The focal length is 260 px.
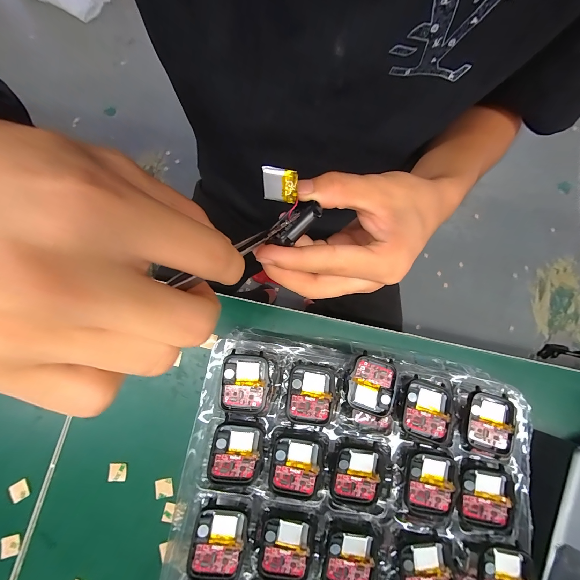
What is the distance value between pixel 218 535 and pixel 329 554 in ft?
0.268

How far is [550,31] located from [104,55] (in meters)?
1.669

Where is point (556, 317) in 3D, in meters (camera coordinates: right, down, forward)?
(0.955, 0.098, 0.936)

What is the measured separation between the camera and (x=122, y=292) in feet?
0.269

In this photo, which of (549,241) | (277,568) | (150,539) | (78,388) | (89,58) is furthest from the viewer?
(89,58)

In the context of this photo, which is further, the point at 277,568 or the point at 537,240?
the point at 537,240

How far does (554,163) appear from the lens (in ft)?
3.391

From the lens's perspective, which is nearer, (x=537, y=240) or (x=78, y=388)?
(x=78, y=388)

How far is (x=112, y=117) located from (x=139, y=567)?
4.866ft

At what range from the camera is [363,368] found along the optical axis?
0.702 feet

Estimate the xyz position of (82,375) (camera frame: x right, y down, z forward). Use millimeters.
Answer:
(-74, 31, 93)

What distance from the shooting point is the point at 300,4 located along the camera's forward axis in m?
0.189

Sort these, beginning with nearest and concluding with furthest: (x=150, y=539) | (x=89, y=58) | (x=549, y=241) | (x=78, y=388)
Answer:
(x=78, y=388), (x=150, y=539), (x=549, y=241), (x=89, y=58)

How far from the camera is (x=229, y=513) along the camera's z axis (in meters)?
0.192

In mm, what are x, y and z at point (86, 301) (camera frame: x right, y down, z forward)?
(-59, 3, 76)

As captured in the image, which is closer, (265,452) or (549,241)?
(265,452)

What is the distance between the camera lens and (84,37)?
1.208 meters

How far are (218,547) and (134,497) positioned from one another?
4.23 inches

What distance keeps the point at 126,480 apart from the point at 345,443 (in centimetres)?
20.7

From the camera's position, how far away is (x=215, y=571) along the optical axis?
0.591 feet

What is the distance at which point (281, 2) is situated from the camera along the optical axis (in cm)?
18.8

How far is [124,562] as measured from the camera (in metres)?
0.232

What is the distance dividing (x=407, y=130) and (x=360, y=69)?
0.071 metres
